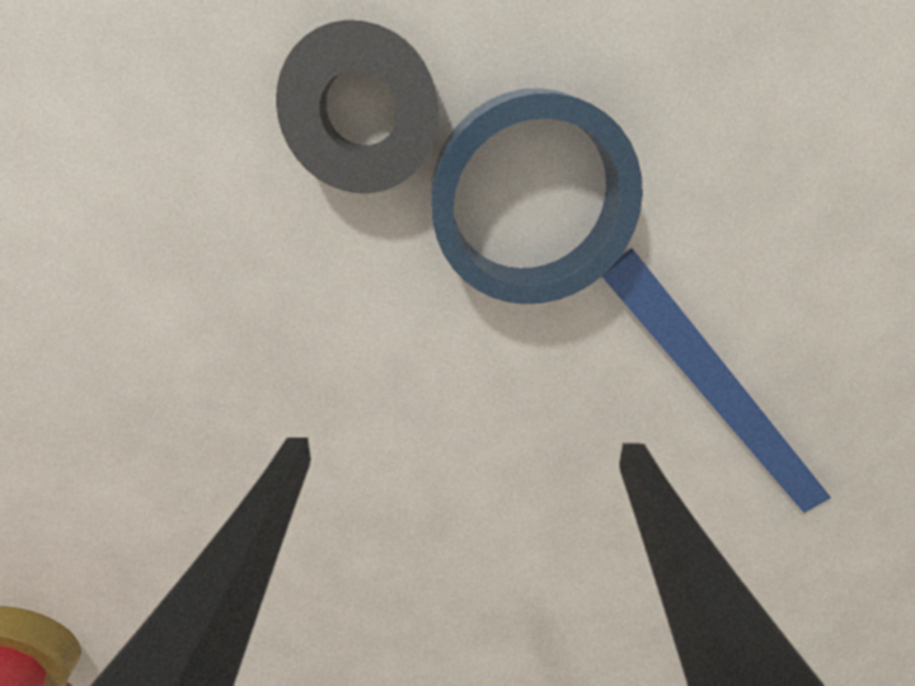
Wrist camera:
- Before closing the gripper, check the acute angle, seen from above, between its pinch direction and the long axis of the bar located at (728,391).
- 47 degrees
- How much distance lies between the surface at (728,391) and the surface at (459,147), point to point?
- 8.6 inches
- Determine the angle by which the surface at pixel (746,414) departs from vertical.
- 90 degrees
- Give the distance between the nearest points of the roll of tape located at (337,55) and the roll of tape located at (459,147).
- 0.2 inches
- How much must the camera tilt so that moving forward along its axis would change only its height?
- 29 degrees
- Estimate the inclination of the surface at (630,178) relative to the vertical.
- 90 degrees
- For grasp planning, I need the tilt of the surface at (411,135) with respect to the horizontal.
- 0 degrees
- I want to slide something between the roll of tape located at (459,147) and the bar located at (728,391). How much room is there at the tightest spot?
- 0.4 inches
